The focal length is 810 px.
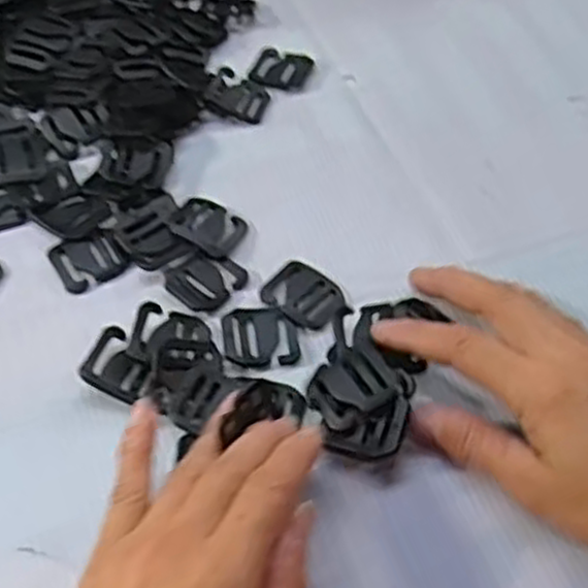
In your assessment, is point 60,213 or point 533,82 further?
point 533,82

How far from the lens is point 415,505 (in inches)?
13.07

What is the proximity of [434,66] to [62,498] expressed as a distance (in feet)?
1.075

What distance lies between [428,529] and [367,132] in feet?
0.733

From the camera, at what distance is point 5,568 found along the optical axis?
12.28 inches

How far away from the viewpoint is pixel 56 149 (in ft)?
1.420

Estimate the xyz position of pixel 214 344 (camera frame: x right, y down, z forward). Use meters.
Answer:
(-0.036, 0.022, 0.361)

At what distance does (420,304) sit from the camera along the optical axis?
38.4 centimetres

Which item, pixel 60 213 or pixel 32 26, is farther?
pixel 32 26

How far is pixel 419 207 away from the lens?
0.421 metres

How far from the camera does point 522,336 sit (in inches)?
13.14

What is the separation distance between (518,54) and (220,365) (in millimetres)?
285

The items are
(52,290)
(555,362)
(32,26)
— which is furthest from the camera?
(32,26)

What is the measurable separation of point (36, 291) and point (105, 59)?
15.0cm

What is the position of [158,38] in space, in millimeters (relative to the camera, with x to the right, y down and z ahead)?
(-79, -149, 466)

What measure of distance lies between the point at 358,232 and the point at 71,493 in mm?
185

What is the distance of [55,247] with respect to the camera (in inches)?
15.48

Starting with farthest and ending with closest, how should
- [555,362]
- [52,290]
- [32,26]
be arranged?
[32,26] → [52,290] → [555,362]

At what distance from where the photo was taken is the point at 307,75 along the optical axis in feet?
1.557

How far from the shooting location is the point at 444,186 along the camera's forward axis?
0.433 meters

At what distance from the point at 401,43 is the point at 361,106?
0.066m

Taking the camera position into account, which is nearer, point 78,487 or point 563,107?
point 78,487

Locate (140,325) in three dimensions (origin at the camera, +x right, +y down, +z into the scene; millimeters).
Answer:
(-69, 14, 362)
